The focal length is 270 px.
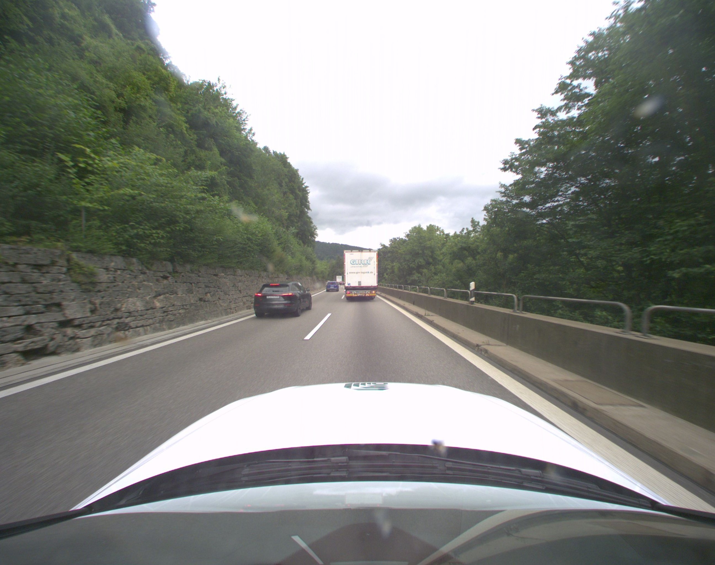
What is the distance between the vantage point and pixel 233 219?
567 inches

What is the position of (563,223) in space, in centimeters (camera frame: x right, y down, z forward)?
(1060, -297, 1413)

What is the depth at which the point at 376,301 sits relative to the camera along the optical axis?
70.9ft

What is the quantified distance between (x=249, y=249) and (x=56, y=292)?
400 inches

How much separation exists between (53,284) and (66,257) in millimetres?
768

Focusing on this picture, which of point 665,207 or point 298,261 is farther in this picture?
point 298,261

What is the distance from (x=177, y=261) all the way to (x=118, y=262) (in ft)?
9.10

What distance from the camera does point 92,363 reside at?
5273 mm

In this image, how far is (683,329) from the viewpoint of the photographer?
6.94m

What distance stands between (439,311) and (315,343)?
5.96 m

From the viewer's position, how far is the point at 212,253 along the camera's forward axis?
1235cm

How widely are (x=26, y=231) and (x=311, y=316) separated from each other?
8.52 metres

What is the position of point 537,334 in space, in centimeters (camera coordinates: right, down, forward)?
(321, 96, 490)

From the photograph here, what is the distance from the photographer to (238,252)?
14.9m

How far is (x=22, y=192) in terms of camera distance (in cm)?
562

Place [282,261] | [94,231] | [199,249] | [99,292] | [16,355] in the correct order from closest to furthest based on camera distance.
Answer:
[16,355] → [99,292] → [94,231] → [199,249] → [282,261]

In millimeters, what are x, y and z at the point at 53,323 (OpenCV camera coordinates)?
(-6285, 847, 5450)

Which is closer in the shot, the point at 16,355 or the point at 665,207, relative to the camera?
the point at 16,355

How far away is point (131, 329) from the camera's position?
23.5 feet

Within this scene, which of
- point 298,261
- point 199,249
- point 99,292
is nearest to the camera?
point 99,292

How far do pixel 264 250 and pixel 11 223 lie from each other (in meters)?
12.7

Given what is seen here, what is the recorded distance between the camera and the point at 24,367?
4.77 m

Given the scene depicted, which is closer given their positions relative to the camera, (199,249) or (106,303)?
(106,303)
